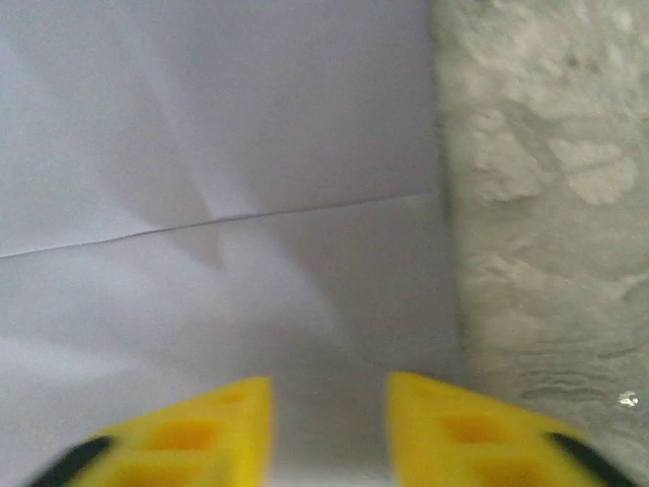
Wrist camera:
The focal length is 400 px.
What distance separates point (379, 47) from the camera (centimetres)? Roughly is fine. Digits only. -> 9
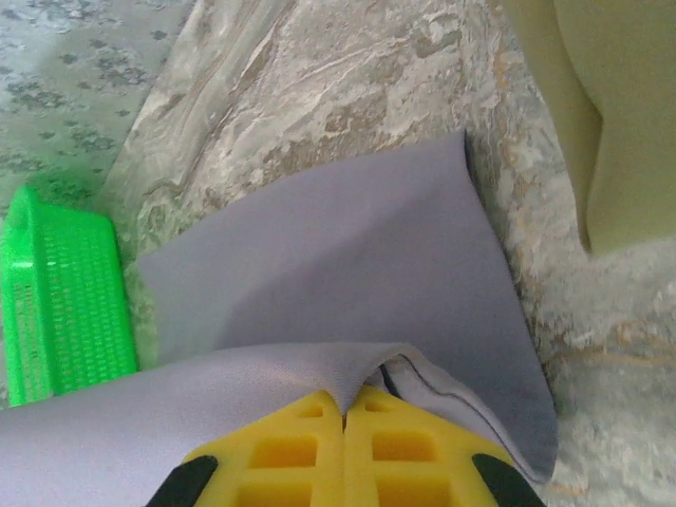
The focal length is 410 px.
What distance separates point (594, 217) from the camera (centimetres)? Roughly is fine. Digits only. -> 9
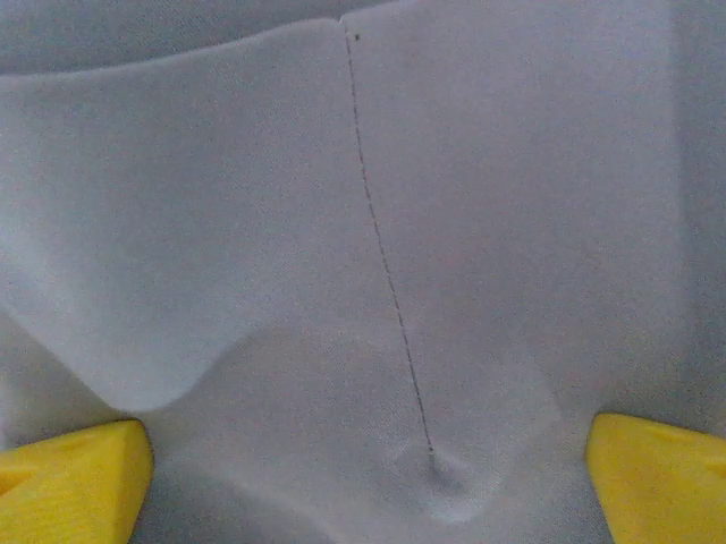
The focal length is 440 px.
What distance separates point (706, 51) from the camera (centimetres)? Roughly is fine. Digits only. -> 8
